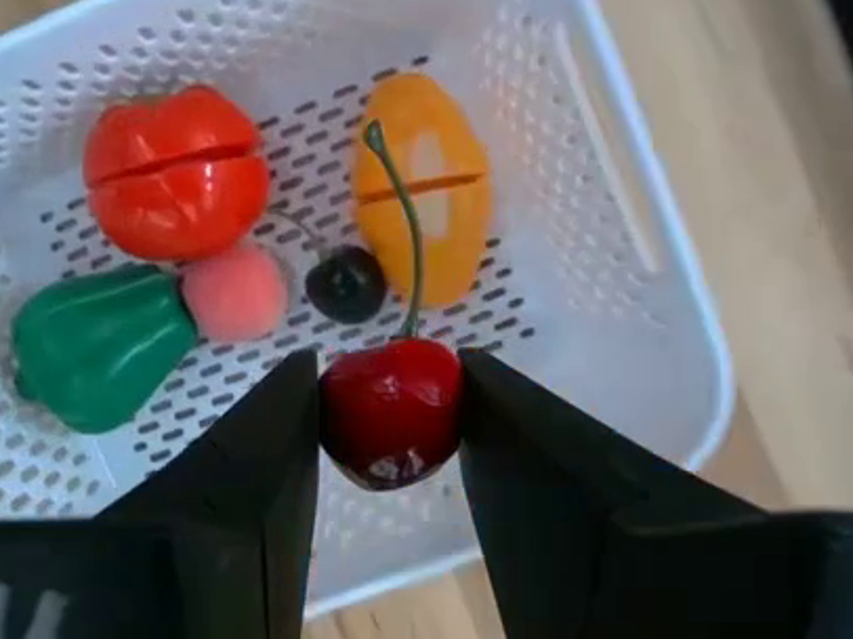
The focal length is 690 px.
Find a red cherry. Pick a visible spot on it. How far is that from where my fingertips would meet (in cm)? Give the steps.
Where the fingertips would meet: at (396, 379), depth ≈ 10.9 cm
Red cherry: at (389, 385), depth ≈ 9.1 cm
Ahead = object depth − fingertip depth = 9.1 − 10.9 = -1.8 cm
Right of the fingertips ≈ -0.3 cm
Down from the fingertips ≈ -0.2 cm
Total distance = √(ahead² + right² + down²) = √((-1.8)² + (-0.3)² + (-0.2)²) = 1.8 cm
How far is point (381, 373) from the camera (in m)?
0.092
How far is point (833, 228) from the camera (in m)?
0.230
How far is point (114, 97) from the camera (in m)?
0.200
